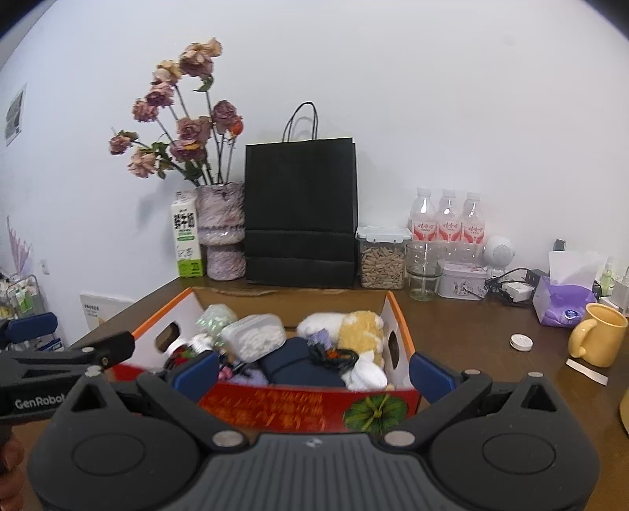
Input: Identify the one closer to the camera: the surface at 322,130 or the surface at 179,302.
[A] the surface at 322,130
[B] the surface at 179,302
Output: [B] the surface at 179,302
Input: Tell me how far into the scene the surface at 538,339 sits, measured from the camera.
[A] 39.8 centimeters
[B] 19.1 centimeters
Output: [A] 39.8 centimeters
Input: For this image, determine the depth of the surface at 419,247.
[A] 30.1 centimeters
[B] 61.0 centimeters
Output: [B] 61.0 centimeters
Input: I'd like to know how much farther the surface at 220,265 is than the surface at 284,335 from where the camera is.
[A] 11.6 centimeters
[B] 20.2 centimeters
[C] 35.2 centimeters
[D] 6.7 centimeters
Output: [C] 35.2 centimeters
